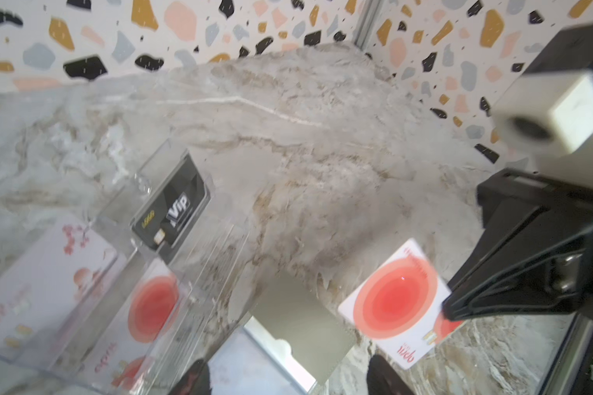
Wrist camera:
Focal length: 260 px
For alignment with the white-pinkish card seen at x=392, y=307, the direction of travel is right.
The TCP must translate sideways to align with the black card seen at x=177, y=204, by 109 mm to the left.
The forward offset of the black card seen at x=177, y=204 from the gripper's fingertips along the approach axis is 175 mm.
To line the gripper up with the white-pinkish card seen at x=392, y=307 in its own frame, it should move 61 mm to the right and 24 mm down.
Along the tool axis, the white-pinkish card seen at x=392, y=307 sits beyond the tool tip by 54 mm.
